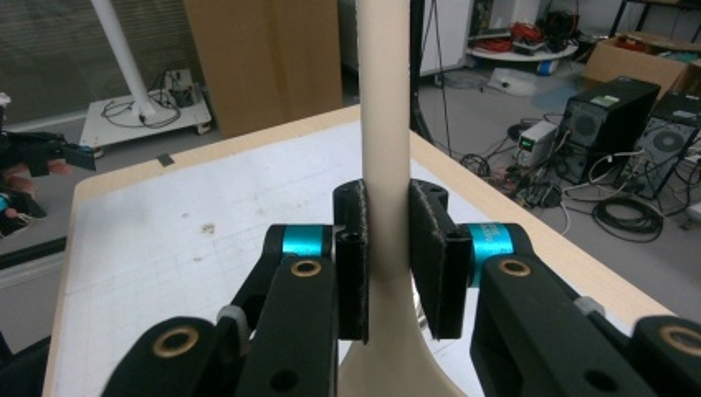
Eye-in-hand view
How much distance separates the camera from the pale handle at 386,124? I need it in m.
Roughly 0.10 m

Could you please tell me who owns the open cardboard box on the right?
I'm sorry, but the photo can't tell me who owns that box.

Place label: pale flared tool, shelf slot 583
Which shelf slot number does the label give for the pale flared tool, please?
The label gives shelf slot 583.

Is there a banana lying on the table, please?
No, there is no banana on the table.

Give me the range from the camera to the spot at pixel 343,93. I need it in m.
Roughly 2.48 m

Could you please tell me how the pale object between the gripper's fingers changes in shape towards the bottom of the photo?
It is a straight, narrow shaft that flares out wider towards the bottom.

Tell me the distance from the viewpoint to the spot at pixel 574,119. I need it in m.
Roughly 1.43 m

